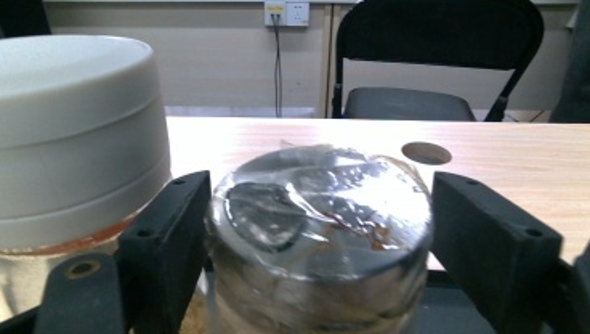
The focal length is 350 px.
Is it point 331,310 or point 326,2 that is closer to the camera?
point 331,310

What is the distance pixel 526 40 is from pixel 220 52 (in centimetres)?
110.9

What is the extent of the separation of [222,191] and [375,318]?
0.05 meters

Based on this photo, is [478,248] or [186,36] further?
[186,36]

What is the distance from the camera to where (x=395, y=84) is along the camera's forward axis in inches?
58.65

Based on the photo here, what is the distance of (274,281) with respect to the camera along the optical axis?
2.82 inches

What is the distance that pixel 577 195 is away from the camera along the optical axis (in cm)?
35.6

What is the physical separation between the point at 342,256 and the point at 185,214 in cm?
3.8

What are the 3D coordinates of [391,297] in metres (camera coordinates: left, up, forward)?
(-0.021, -0.028, 0.074)

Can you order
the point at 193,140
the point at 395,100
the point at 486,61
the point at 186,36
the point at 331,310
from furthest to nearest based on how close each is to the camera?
the point at 186,36 → the point at 395,100 → the point at 486,61 → the point at 193,140 → the point at 331,310

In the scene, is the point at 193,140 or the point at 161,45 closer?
the point at 193,140

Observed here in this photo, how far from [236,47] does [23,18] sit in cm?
73.0

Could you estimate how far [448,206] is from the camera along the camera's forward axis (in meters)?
0.09

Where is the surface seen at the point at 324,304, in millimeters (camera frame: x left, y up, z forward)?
(-6, -28, 71)

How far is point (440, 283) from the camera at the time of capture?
24.0 centimetres

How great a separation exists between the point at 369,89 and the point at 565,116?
0.67 meters

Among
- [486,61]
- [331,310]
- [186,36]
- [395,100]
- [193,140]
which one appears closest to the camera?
[331,310]

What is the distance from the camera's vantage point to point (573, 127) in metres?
0.50

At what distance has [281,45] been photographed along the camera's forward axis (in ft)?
4.88

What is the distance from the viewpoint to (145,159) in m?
0.12

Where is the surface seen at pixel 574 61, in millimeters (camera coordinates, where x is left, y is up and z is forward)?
(-910, 342, 1153)

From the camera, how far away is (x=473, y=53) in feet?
2.86

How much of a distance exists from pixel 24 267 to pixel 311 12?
1.48m
